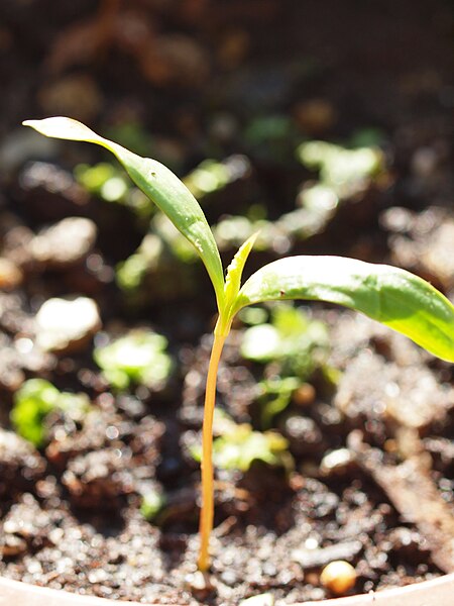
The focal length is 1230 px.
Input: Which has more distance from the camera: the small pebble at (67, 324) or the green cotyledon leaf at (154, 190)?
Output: The small pebble is the farther one.
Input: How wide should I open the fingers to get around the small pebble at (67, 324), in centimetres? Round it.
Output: That'd be about 1 centimetre.
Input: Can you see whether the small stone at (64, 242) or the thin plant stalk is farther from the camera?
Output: I think the small stone.
